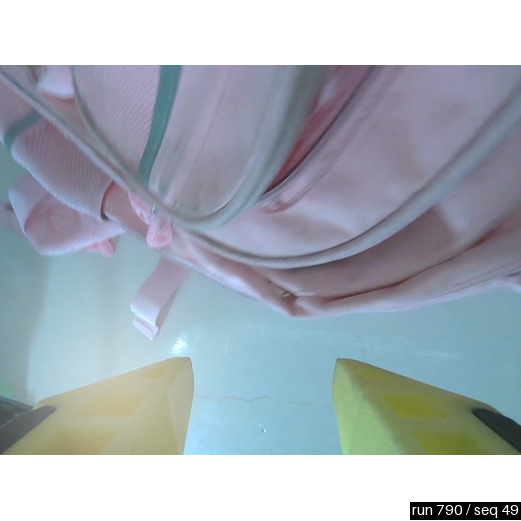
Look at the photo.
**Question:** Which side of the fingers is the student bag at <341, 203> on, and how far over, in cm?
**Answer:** Right by 2.9 cm

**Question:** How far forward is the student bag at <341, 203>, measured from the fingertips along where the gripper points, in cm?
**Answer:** 4.6 cm

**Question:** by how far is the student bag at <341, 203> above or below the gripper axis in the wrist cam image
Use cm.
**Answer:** Up by 3.8 cm

